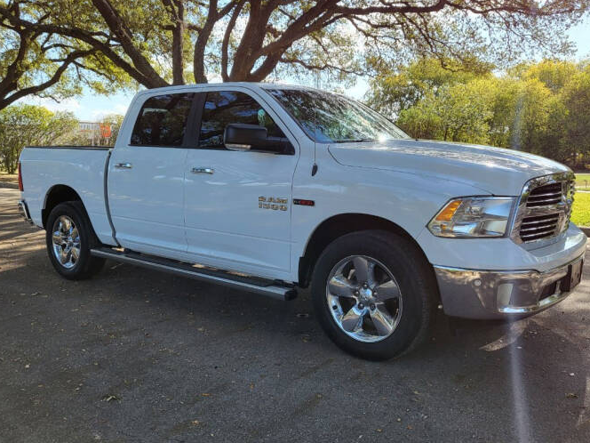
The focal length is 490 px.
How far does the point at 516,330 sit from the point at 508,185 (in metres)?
1.70

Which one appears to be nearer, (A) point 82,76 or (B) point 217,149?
(B) point 217,149

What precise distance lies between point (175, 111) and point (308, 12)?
30.6 ft

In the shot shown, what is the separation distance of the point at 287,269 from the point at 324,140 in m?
1.05

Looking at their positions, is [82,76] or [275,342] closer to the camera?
[275,342]

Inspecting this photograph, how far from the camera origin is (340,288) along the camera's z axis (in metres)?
3.56

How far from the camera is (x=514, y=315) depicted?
3.03 meters

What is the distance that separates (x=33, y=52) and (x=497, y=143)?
141 feet

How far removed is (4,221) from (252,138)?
28.2 feet

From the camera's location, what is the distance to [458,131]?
3276 centimetres

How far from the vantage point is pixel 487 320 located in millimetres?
3153

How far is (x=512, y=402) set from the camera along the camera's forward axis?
2.98 metres

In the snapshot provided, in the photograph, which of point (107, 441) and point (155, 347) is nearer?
point (107, 441)

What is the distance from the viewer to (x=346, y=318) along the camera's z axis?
141 inches

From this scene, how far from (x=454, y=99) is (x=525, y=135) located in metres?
18.6

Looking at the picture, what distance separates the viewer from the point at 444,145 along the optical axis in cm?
387

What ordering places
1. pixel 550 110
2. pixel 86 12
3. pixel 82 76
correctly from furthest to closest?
pixel 550 110 → pixel 82 76 → pixel 86 12

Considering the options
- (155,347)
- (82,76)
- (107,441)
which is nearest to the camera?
(107,441)

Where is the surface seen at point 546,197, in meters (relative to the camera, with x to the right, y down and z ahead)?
(1.69, -0.16, 3.28)

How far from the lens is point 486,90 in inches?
1973

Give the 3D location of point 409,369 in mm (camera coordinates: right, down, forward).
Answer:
(789, 1020, 3418)

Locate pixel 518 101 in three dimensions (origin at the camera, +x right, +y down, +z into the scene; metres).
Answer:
(23.08, -12.36, 50.17)

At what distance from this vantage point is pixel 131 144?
4.93 metres
